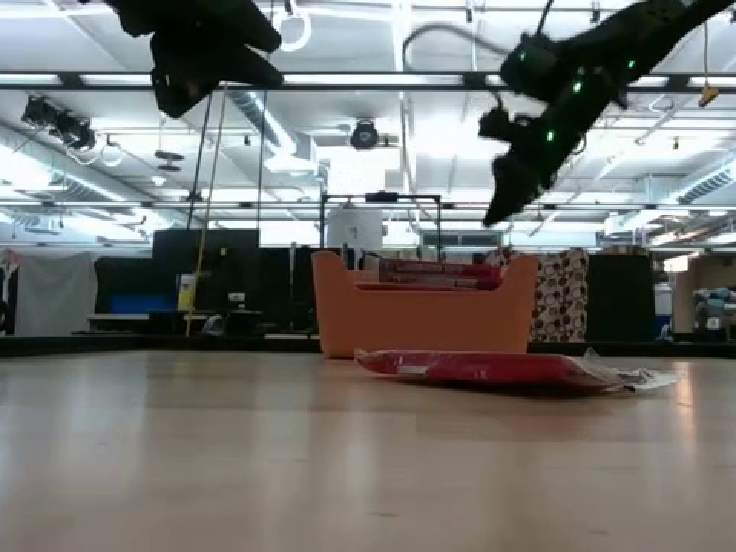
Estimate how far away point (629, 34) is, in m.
0.52
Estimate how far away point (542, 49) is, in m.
0.59
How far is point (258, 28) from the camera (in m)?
0.31
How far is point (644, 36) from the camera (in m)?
0.52
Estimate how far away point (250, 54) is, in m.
0.35
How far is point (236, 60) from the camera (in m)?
0.34
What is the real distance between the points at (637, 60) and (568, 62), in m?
0.08
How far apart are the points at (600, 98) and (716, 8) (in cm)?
14.0
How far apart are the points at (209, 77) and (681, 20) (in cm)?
47.2
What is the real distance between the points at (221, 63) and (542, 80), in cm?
38.1
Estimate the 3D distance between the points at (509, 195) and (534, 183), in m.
0.07
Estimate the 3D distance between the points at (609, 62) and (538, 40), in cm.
10.9
